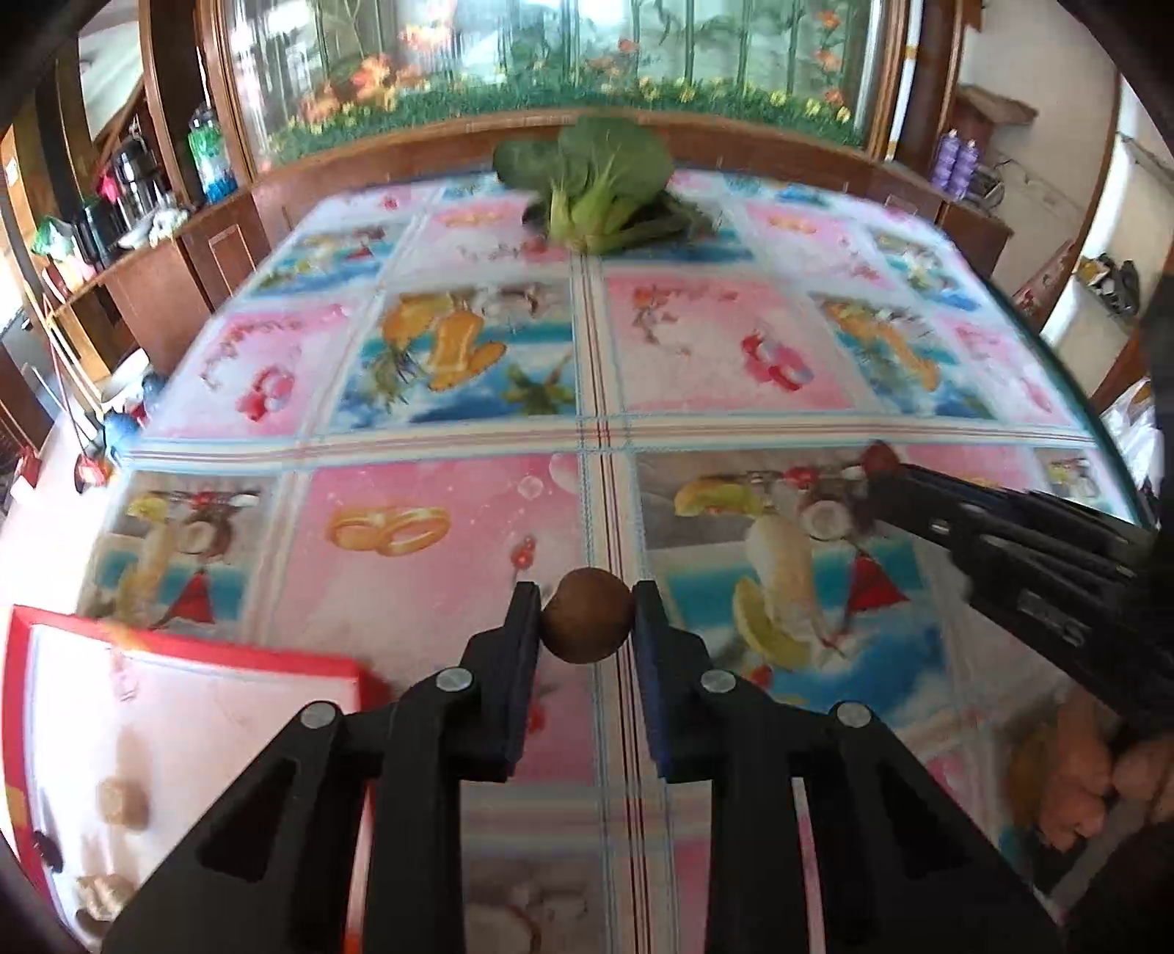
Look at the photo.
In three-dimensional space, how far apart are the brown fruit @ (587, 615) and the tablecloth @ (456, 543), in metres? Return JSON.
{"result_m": 0.072}
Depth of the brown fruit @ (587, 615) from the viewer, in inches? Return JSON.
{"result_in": 4.3}
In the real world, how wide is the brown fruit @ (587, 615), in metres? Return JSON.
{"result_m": 0.023}
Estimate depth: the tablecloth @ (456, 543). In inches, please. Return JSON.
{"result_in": 6.4}
